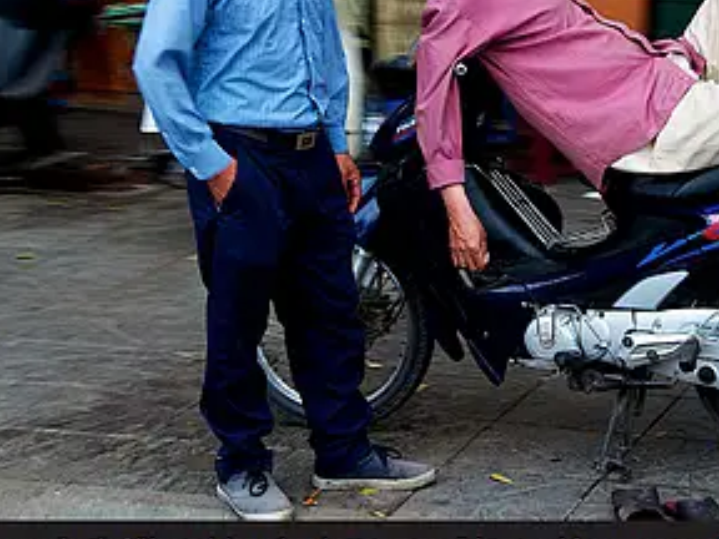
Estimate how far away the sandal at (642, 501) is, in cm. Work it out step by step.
Edges: (610, 503), (663, 502)
Physical size ≈ 13.5 cm
Size in the image = sqrt((663 - 610)^2 + (503 - 502)^2) = 53 px
Focal length ≈ 1740 px
Depth = focal length * physical size / size in the image = 1740 * 13.5 / 53 = 443.2 cm
